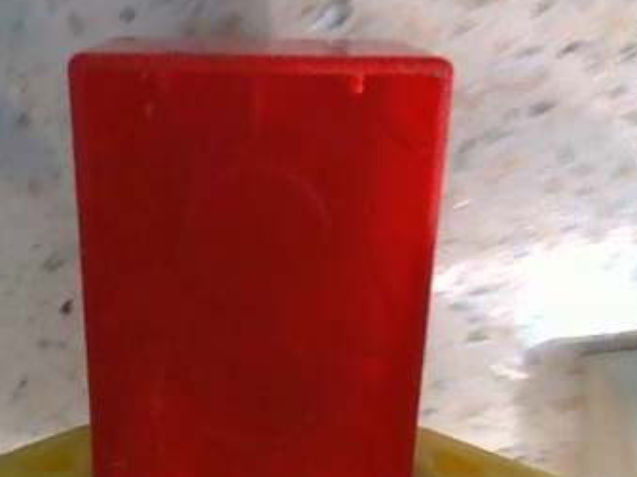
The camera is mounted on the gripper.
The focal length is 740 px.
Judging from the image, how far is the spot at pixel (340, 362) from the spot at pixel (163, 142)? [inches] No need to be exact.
approx. 1 inch
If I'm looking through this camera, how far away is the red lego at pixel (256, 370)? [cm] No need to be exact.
approx. 7 centimetres
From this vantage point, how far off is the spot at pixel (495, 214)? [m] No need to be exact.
approx. 0.11 metres
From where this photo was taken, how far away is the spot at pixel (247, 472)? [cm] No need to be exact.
approx. 7 centimetres
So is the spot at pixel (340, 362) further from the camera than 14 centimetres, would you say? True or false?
false
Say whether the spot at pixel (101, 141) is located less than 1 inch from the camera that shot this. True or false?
false
